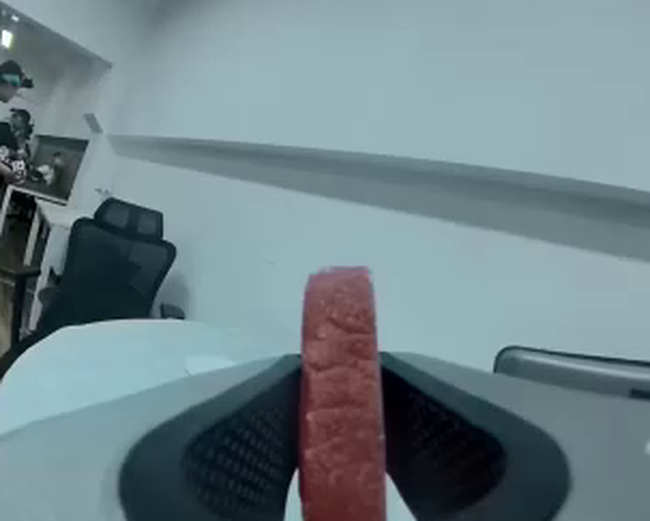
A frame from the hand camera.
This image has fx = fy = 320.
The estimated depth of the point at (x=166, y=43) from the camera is 2202 millimetres.
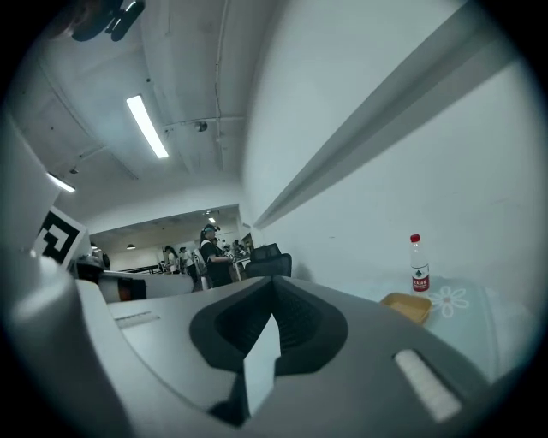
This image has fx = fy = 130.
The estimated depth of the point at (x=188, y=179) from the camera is 2908 millimetres.
